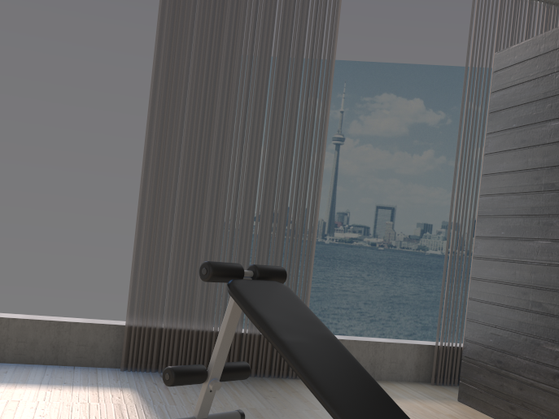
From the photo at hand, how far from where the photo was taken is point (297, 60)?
181 inches

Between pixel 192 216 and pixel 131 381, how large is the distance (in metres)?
1.03

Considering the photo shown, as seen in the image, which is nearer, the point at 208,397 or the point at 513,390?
the point at 208,397

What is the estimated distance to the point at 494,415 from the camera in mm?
3898

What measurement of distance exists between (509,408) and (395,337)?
30.0 m

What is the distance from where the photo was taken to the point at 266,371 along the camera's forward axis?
14.7 ft

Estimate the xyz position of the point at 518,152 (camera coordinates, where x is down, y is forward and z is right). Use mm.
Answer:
(-321, 4003, 1342)

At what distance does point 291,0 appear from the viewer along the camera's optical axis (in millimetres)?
4557

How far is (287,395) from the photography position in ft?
13.1

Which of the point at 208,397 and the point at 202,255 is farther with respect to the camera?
the point at 202,255

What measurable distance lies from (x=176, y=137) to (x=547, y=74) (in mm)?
2136

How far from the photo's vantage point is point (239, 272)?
2933mm

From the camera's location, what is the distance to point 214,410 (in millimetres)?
3507

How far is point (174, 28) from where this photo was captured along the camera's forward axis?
4.37m

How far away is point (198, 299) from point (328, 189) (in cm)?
3026

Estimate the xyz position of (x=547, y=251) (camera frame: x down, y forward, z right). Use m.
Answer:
(0.22, 3.63, 1.38)

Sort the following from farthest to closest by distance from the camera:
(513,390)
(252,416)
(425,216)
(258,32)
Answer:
(425,216)
(258,32)
(513,390)
(252,416)

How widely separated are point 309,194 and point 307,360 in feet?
6.87

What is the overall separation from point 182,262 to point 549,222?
2.12m

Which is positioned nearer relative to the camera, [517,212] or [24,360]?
[517,212]

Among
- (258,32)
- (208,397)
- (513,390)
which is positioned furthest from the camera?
(258,32)

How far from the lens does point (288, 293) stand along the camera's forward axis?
2.98 metres

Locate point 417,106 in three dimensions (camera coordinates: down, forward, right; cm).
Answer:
(-477, 3362, 645)
